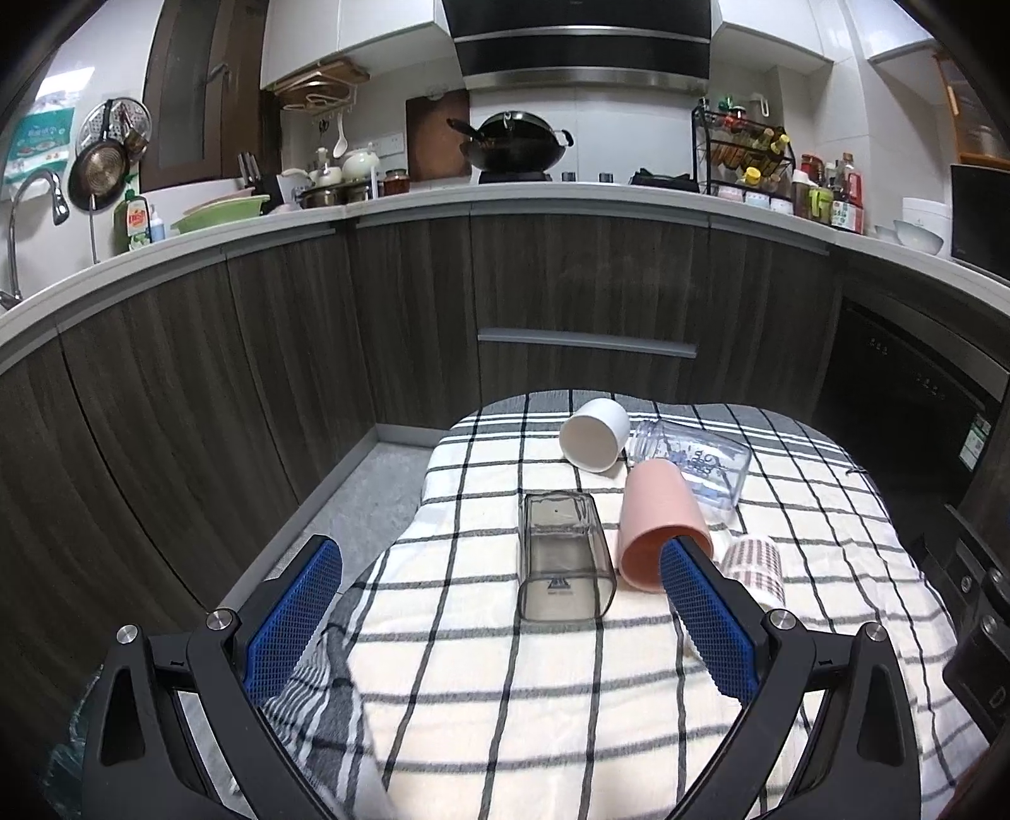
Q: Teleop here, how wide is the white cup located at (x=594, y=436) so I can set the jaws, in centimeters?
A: It's about 8.3 cm across.
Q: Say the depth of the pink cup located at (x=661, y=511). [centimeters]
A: About 26.7 cm from the camera.
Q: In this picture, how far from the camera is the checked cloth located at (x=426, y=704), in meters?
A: Looks like 0.205 m.
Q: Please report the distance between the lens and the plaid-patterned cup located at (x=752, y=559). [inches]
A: Maybe 9.0 in.
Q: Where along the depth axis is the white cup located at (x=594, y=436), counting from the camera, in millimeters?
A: Estimated at 403 mm.
